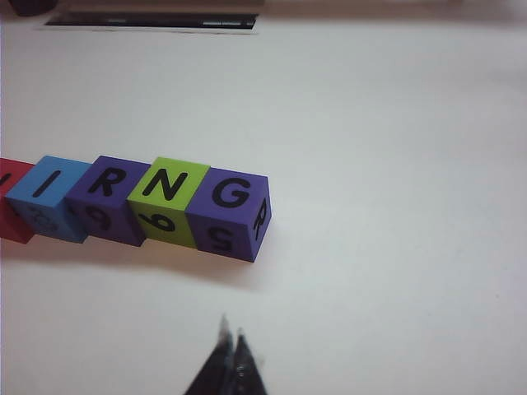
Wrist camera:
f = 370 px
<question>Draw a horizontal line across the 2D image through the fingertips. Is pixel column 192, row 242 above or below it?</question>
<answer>above</answer>
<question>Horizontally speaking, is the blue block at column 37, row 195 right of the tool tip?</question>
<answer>no</answer>
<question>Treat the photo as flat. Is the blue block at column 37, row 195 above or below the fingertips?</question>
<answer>above</answer>
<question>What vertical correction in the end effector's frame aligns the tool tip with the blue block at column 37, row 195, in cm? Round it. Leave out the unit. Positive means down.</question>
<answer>7</answer>
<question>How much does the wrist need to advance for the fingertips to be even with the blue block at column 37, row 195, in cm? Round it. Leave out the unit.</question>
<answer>19</answer>
